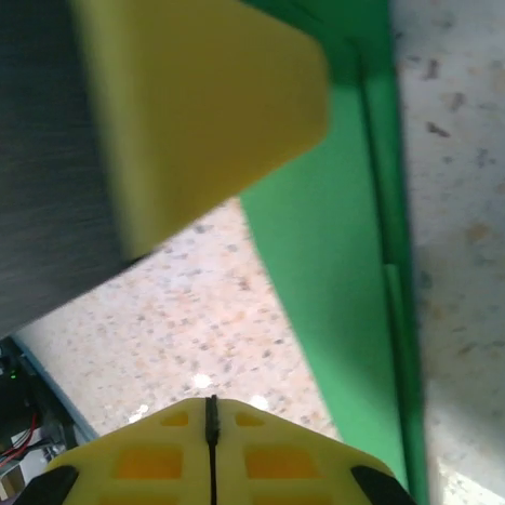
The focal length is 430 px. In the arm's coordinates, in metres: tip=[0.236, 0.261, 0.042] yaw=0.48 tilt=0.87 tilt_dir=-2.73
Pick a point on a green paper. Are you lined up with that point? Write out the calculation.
Green paper: at (327, 216)
Where the gripper would land if lowered straight down: (313, 358)
Error right in the picture ~ 0.001 m
Error up in the picture ~ 0.040 m
Picture right, in the arm's axes = (cos(yaw), sin(yaw)) = (cos(0.48), sin(0.48)) = (0.887, 0.462)
Picture up, in the arm's axes = (-sin(yaw), cos(yaw)) = (-0.462, 0.887)
Move = error right * picture right + error up * picture up = 0.001 * (0.887, 0.462) + 0.040 * (-0.462, 0.887) = (-0.018, 0.036) m
New position = tip + move = (0.236, 0.261) + (-0.018, 0.036) = (0.218, 0.297) m
Distance to move = sqrt((-0.018)**2 + 0.036**2) = 0.040 m
Lined up (within 0.02 m)? 0.040 >= 0.02, so no
